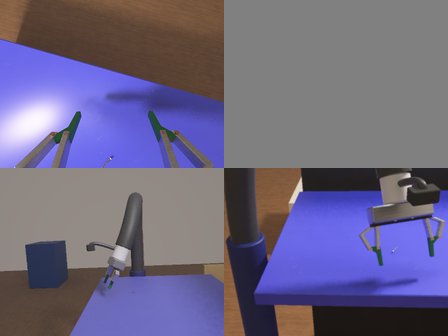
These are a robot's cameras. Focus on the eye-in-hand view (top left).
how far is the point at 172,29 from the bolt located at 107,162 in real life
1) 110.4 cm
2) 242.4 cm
1
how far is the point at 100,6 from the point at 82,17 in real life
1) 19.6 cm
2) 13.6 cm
1
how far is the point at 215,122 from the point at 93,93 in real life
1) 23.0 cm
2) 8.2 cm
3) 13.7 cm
1
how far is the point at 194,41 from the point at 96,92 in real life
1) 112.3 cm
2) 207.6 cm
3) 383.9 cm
1
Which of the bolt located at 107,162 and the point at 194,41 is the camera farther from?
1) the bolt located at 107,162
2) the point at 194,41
2
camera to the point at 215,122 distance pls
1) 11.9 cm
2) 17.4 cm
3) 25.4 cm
2
